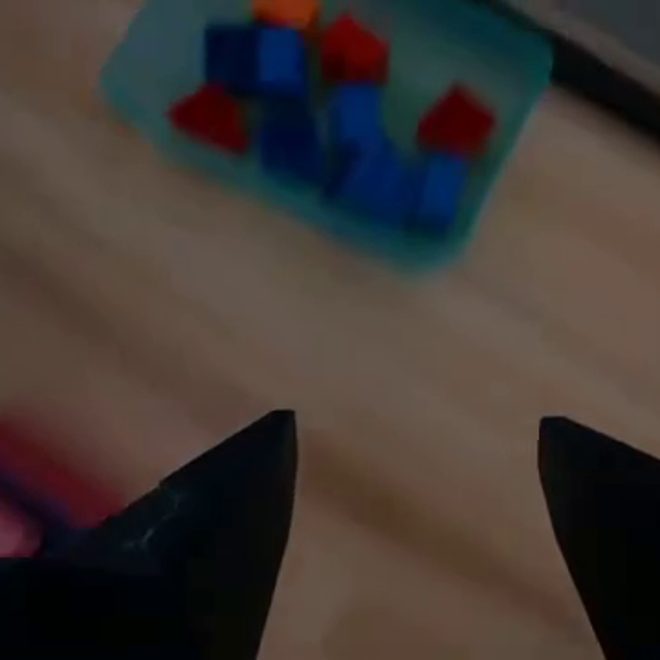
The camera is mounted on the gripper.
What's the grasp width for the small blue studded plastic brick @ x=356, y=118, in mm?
Maybe 25 mm.
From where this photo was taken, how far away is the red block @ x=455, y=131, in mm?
It's roughly 313 mm from the lens.
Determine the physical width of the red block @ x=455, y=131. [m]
I'd estimate 0.035 m.
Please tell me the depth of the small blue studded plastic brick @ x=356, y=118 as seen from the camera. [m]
It's about 0.303 m away.
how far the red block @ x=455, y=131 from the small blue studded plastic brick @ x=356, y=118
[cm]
Best guess: 5.3 cm.
